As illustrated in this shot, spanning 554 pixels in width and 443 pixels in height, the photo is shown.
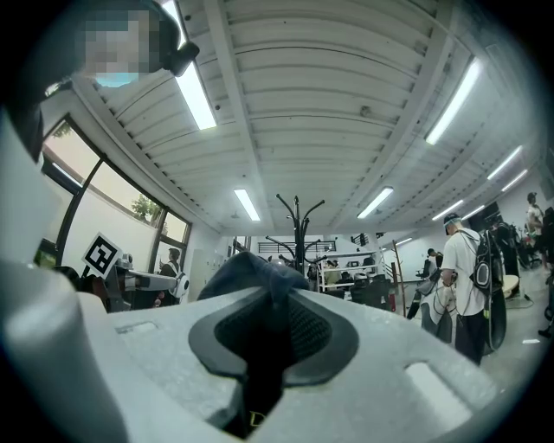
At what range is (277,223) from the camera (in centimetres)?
377.4

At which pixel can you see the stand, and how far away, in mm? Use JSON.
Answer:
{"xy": [298, 228], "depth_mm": 687}

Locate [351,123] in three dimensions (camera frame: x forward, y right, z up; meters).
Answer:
(1.197, 0.852, 1.152)

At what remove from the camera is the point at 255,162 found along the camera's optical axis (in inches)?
63.44

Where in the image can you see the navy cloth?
(254, 275)

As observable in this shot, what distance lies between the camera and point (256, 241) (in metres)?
4.747

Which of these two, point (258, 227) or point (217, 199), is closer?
point (217, 199)

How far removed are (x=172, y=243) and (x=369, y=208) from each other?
14.007 ft

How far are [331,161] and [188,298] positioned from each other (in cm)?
391.7

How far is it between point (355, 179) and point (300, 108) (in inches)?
60.92

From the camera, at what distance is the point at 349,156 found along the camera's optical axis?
1645 millimetres

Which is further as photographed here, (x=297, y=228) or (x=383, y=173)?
(x=383, y=173)

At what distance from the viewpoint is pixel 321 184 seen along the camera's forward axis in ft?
7.401

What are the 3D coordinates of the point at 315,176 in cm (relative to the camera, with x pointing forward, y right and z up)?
(208.3, 61.1, 74.8)

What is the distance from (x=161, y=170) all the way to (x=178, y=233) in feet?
5.127

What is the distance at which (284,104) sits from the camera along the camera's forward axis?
107.9 centimetres

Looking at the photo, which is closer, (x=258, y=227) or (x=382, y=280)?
(x=382, y=280)

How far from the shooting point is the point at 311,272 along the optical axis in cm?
438.0

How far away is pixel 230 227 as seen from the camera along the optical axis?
390.9 cm
